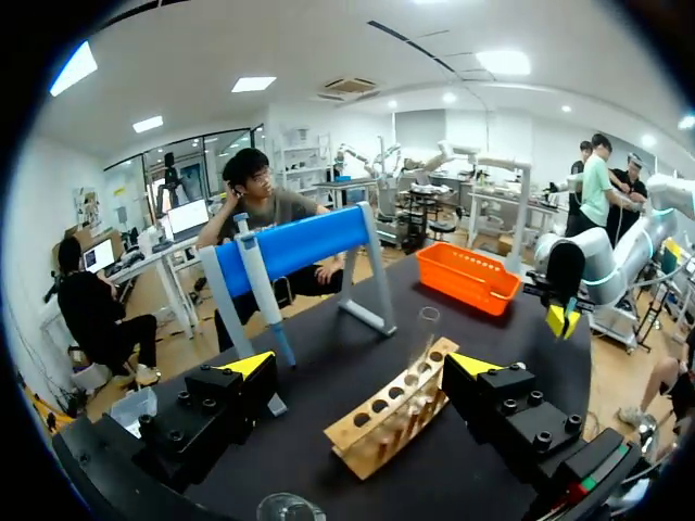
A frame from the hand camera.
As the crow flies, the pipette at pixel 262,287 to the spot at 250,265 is 0.1 ft.
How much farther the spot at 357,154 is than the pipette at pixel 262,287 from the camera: 7.8 ft.
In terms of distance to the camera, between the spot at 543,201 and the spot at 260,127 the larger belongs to the spot at 260,127.
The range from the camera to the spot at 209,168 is 14.1 ft.
